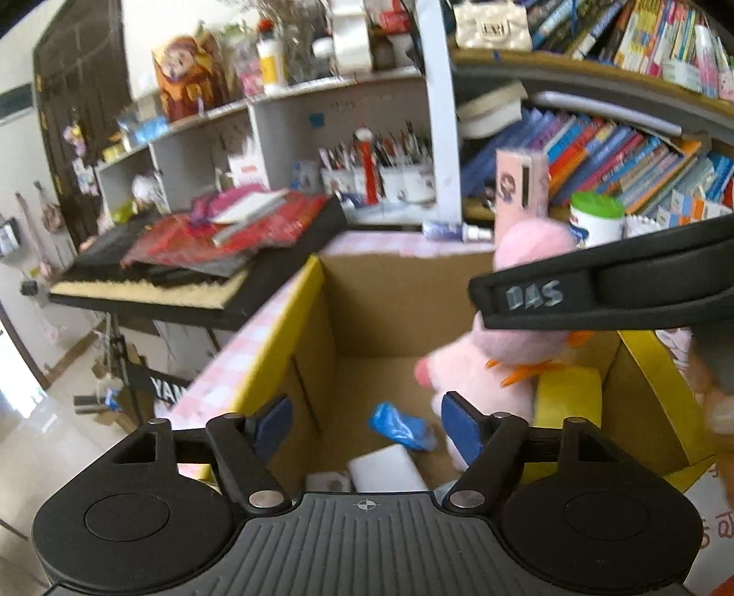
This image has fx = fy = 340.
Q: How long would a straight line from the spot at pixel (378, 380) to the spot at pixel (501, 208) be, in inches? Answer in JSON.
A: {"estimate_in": 13.1}
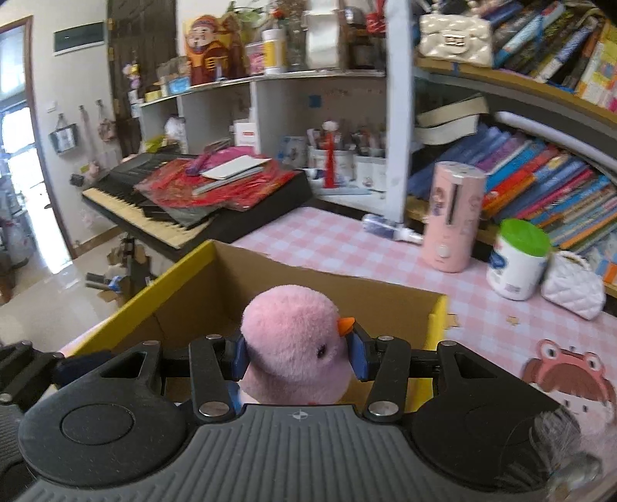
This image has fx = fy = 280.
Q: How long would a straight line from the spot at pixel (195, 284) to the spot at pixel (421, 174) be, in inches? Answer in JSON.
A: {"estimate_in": 18.6}
